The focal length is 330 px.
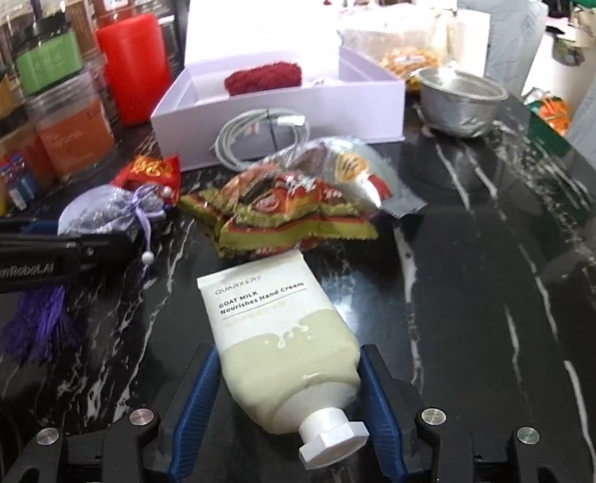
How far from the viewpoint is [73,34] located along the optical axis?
241mm

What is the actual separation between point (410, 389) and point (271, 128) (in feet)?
0.762

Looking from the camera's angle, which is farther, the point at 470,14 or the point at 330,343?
the point at 470,14

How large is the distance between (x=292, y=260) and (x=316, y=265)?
0.042m

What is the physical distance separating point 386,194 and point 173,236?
0.464ft

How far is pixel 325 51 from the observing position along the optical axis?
0.424 meters

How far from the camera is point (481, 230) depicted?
19.9 centimetres

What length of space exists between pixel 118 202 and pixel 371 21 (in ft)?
1.345

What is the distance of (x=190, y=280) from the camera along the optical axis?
187mm

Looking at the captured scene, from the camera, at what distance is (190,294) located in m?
0.179

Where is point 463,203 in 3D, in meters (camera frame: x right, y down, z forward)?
(0.120, -0.029, 0.221)

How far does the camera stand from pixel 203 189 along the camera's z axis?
26.0 centimetres

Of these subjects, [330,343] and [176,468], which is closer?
[176,468]

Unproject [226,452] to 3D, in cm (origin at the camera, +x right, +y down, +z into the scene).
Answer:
(-2.9, 8.5, 11.4)

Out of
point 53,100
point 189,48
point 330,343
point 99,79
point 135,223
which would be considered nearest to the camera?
point 330,343

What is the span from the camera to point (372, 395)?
0.298 ft

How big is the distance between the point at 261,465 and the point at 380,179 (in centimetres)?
15.5

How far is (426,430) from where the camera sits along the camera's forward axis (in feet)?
0.218

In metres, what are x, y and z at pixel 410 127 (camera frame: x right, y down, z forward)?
(0.116, -0.118, 0.317)

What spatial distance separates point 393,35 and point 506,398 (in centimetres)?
44.1

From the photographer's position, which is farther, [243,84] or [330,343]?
[243,84]

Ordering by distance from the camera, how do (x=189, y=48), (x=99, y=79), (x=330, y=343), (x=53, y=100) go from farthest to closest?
(x=189, y=48)
(x=99, y=79)
(x=53, y=100)
(x=330, y=343)

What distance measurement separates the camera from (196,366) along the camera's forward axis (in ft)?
0.318
